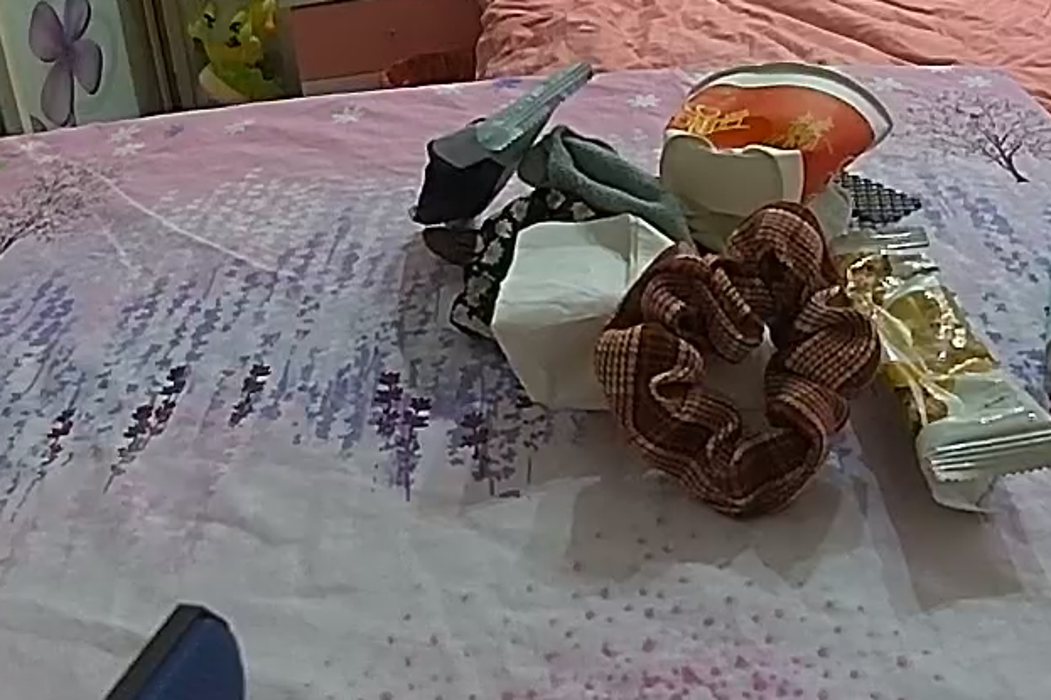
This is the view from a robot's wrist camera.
Is the brown plaid scrunchie too wide for the fingers, given they open to 4 cm?
[a] No
[b] Yes

b

What camera-frame translation would place the brown plaid scrunchie seen at 695,309 exactly where the white tissue seen at 574,272 is (left/right, up/down, forward/back)?
[a] right by 4.2 cm / up by 1.4 cm / forward by 3.8 cm
[b] left by 4.2 cm / up by 1.4 cm / forward by 3.8 cm

b

